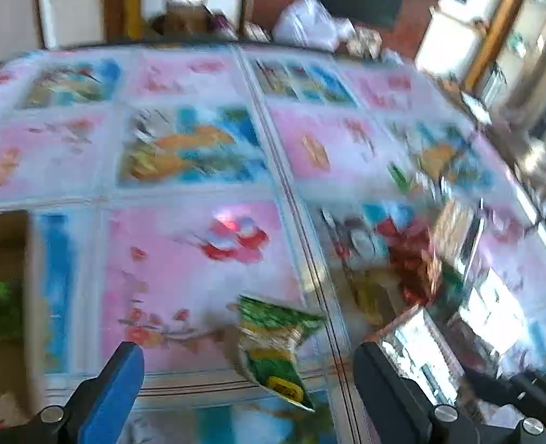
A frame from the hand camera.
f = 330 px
In terms of depth, which comes first from the camera: the surface at x=176, y=173 or the surface at x=9, y=263? surface at x=9, y=263
Checking: how far is the surface at x=250, y=183 from the surface at x=170, y=178 in meters? Just the number. 0.066
How far away does the surface at x=250, y=183 sit from the point where this was shot in meters? Just the number. 0.273
